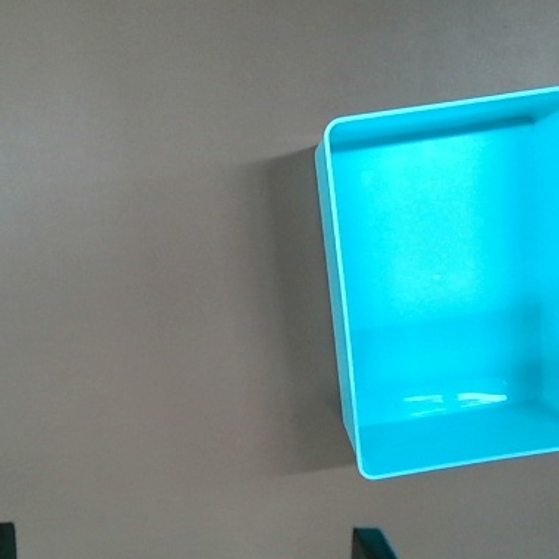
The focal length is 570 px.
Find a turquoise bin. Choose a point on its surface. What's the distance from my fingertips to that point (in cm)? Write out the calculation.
Where the fingertips would meet: at (189, 537), depth ≈ 16.4 cm
Turquoise bin: at (342, 326), depth ≈ 53.1 cm
Forward = object depth - fingertip depth = 53.1 - 16.4 = 36.7 cm
Right of the fingertips ≈ 11.8 cm
Down from the fingertips ≈ -6.3 cm
Total distance = √(forward² + right² + down²) = √(36.7² + 11.8² + (-6.3)²) = 39.1 cm
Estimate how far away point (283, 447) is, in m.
0.626
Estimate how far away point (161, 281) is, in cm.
58.6
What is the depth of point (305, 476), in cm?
63.4
